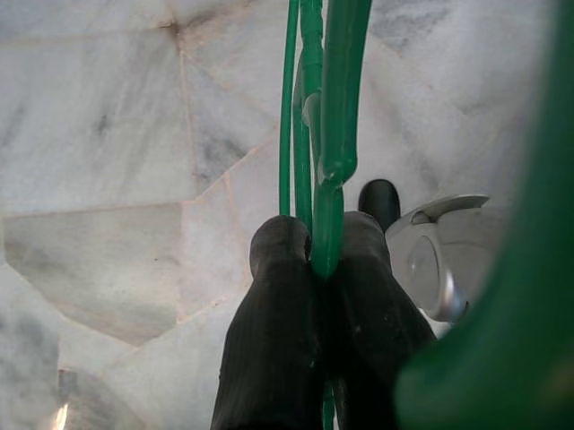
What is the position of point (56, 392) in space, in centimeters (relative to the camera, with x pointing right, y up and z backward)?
(-44.7, -34.1, -70.0)

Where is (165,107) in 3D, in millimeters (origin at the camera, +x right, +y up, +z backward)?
(-215, 195, -637)

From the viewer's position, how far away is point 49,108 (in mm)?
652

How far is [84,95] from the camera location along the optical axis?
25.46 inches

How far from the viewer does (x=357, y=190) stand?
0.63 m

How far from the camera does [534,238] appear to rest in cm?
10.6

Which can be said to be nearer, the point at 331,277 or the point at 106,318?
the point at 331,277

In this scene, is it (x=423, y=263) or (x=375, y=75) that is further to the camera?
(x=375, y=75)

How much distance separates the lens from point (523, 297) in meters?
0.09

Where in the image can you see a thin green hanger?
(329, 134)

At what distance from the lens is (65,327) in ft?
2.25

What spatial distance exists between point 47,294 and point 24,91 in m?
0.38

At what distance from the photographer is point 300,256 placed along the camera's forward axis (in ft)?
0.24

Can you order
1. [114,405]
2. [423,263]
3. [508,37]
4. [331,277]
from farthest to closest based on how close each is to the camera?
[114,405], [508,37], [423,263], [331,277]

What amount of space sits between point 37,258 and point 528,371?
0.80 m

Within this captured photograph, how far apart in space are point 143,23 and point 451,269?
0.65m

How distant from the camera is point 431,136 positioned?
24.07 inches

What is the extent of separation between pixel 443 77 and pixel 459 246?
437 millimetres
